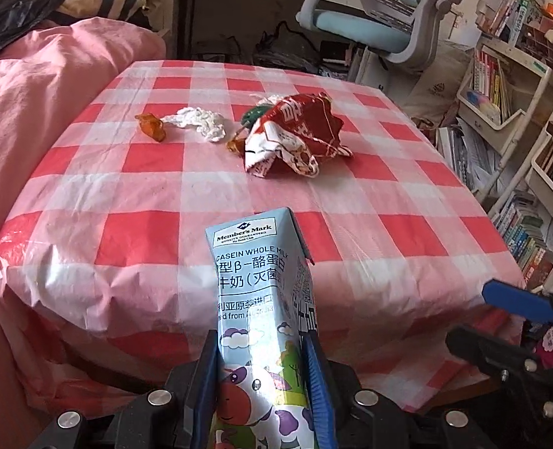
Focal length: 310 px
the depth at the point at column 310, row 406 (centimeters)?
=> 9 centimeters
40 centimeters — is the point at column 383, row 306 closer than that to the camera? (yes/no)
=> Yes
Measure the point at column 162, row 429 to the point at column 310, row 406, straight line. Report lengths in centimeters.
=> 5 centimeters
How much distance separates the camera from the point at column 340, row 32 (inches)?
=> 29 inches
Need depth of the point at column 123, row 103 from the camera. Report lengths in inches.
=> 14 inches
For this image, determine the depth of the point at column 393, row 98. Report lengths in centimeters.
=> 108 centimeters
